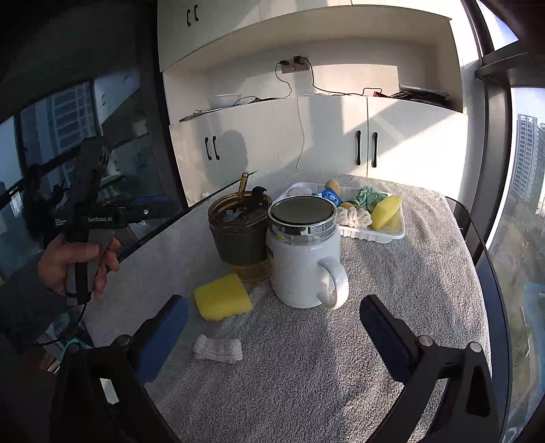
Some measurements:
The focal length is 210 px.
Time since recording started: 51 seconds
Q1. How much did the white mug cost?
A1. Can't tell from the photo.

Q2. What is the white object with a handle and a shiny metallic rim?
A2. It is a mug with a lid.

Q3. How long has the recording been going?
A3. 51 seconds.

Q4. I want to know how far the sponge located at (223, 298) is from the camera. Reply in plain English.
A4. The sponge located at (223, 298) sits about 24.7 cm away.

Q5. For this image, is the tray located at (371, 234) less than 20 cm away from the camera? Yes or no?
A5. No

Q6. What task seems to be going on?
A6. Perhaps tidying or sorting tabletop items.

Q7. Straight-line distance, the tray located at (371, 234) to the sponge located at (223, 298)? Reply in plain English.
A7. It's about 25.7 cm.

